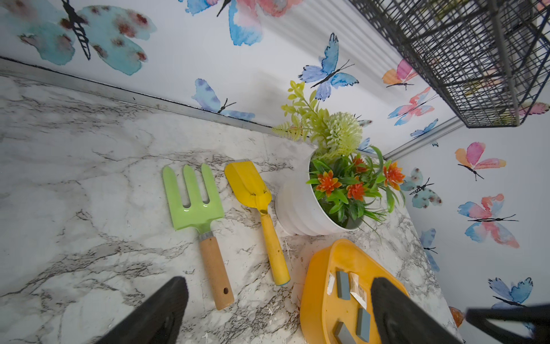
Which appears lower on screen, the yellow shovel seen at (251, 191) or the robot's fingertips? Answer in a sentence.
In the picture, the robot's fingertips appear lower than the yellow shovel seen at (251, 191).
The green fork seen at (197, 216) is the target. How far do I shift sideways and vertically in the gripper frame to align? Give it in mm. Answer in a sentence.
The gripper should go 113 mm left and 83 mm down.
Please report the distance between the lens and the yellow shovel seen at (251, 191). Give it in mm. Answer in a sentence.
The camera is 313 mm from the yellow shovel.
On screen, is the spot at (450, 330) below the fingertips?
Yes.
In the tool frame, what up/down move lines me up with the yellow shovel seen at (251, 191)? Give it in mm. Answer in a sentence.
The gripper should go 76 mm down.
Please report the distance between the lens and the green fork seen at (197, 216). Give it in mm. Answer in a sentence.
The camera is 271 mm from the green fork.
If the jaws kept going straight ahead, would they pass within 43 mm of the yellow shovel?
no
